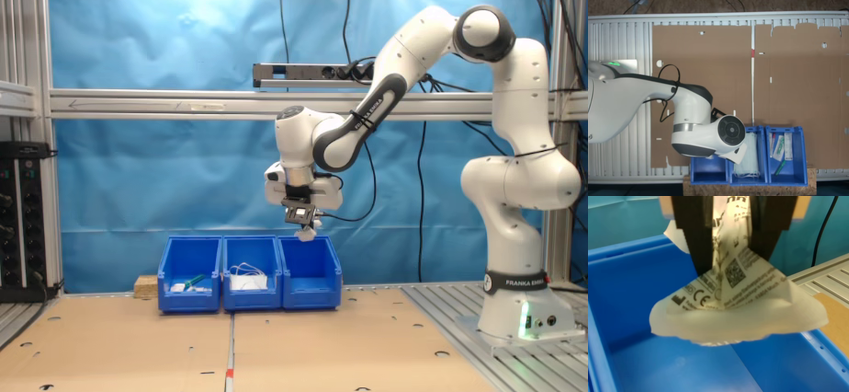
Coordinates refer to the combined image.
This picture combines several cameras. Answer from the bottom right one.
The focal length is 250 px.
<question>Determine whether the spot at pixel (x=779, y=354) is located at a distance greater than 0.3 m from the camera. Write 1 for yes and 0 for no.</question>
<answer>0</answer>
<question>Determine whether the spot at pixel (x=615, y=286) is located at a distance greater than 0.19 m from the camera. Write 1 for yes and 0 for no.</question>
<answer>1</answer>
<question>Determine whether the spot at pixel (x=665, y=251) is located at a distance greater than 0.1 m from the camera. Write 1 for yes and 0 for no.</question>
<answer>1</answer>
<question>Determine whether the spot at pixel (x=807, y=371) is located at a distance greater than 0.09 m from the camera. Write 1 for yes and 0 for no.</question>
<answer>1</answer>
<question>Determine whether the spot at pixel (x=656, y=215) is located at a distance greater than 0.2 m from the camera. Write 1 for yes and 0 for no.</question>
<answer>1</answer>
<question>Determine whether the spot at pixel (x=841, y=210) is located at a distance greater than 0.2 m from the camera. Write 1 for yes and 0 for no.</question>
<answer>1</answer>
